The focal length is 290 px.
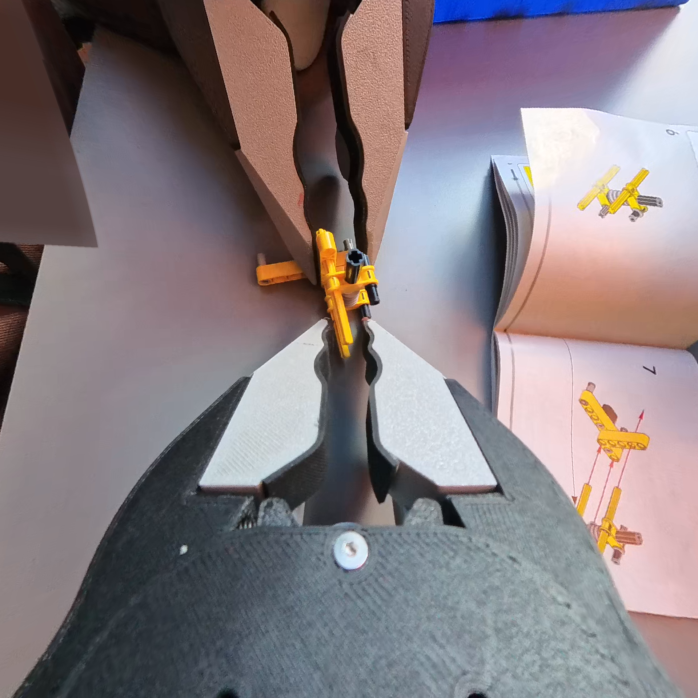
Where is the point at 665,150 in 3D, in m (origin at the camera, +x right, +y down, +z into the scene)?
(0.152, -0.095, 0.141)

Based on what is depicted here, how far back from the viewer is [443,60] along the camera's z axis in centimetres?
20.2

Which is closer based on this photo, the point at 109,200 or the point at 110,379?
the point at 110,379

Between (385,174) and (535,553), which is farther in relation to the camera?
(385,174)

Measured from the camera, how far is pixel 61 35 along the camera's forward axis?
190 mm

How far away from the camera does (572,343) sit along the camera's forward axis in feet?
0.496

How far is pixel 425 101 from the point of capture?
19.3cm

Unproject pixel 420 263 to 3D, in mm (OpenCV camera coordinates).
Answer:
(40, -48, 166)

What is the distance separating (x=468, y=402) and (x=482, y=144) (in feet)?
0.601

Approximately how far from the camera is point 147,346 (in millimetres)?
151

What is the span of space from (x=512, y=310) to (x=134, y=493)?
0.157m

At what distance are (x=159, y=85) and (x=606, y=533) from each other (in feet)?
1.171

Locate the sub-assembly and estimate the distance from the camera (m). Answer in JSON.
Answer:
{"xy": [345, 279], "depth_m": 0.126}

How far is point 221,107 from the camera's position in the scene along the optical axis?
0.350 feet

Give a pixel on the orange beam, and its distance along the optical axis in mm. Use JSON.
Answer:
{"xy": [279, 272], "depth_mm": 154}

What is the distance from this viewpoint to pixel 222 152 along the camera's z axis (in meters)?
0.181

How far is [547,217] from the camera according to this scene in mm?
128

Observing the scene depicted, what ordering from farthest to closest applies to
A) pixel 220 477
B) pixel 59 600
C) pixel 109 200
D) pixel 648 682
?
1. pixel 109 200
2. pixel 59 600
3. pixel 220 477
4. pixel 648 682
